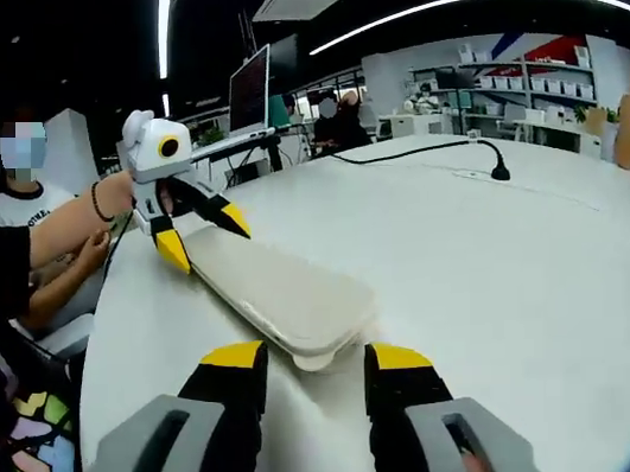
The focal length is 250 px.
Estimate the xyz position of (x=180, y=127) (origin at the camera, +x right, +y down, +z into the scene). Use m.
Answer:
(-0.152, -0.122, 0.235)

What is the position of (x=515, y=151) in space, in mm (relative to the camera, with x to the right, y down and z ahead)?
(574, -240, 514)

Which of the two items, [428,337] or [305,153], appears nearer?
[428,337]

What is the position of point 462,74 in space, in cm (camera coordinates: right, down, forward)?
(208.3, -228.6, 253.3)

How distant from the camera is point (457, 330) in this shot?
0.412 ft

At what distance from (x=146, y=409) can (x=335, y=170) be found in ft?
1.821

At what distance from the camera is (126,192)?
0.257 meters

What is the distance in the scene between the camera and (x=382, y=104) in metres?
4.990

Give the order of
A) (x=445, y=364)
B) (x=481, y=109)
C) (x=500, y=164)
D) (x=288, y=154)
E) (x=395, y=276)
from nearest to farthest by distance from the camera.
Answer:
(x=445, y=364), (x=395, y=276), (x=500, y=164), (x=288, y=154), (x=481, y=109)

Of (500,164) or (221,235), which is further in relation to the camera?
(500,164)

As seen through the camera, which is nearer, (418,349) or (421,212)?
(418,349)

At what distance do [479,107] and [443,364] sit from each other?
200.04 inches

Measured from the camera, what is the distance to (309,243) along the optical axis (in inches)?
10.37

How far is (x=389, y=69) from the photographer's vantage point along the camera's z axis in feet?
14.820

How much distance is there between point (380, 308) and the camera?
15.9 cm

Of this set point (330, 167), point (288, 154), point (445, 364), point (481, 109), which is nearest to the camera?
point (445, 364)

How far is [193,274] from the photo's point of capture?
24.7 centimetres

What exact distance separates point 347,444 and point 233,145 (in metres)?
0.608

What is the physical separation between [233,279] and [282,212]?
207 mm

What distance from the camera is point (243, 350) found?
3.79 inches

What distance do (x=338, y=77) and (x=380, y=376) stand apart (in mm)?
6594

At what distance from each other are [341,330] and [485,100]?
5.080 m

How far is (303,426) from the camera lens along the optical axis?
0.311 feet
